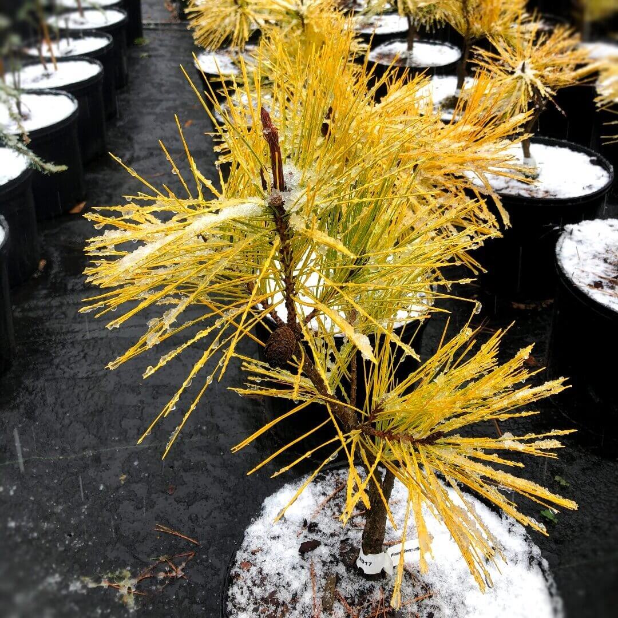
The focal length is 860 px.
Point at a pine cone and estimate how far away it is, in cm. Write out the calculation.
Location: (280, 346)
Endpoints: (273, 366), (287, 326)
Size in the image = √((287 - 273)² + (366 - 326)²) = 42 px
Physical size ≈ 3.6 cm
Depth = focal length · physical size / size in the image = 860 · 3.6 / 42 = 73.7 cm
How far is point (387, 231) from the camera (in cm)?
75.4
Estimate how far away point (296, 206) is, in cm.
68.6
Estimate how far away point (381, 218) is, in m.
0.74
